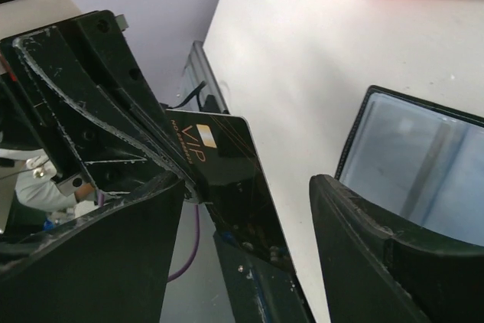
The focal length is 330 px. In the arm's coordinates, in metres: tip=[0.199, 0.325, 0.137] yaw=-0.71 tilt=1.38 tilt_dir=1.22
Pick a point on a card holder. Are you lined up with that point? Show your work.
Card holder: at (456, 162)
Where the gripper would land if lowered straight down: (245, 178)
Error right in the image ≈ 0.025 m
Error up in the image ≈ 0.016 m
Image right, in the arm's axes = (cos(yaw), sin(yaw)) = (cos(-0.71), sin(-0.71)) = (0.758, -0.652)
Image up, in the arm's axes = (-sin(yaw), cos(yaw)) = (0.652, 0.758)
Move = error right * image right + error up * image up = 0.025 * (0.758, -0.652) + 0.016 * (0.652, 0.758) = (0.029, -0.004) m
New position = tip + move = (0.199, 0.325) + (0.029, -0.004) = (0.228, 0.321) m
Length of the move = sqrt(0.029^2 + (-0.004)^2) = 0.029 m
Lined up (within 0.02 m)? 0.029 >= 0.02, so no
